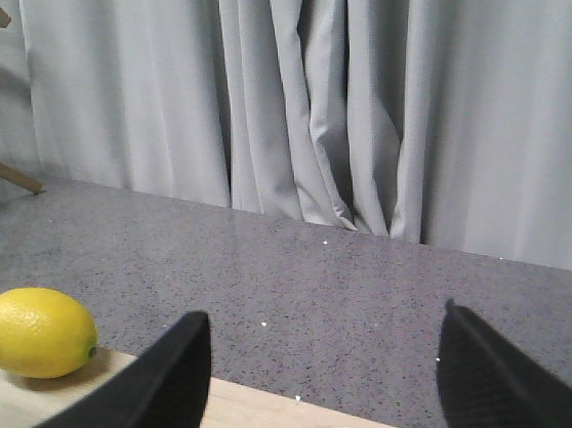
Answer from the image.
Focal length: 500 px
Given the gripper's current pointing direction, how far ahead of the fingertips is the lemon @ 48,336?
20.6 cm
Sideways adjustment for the lemon @ 48,336?
left by 19.7 cm
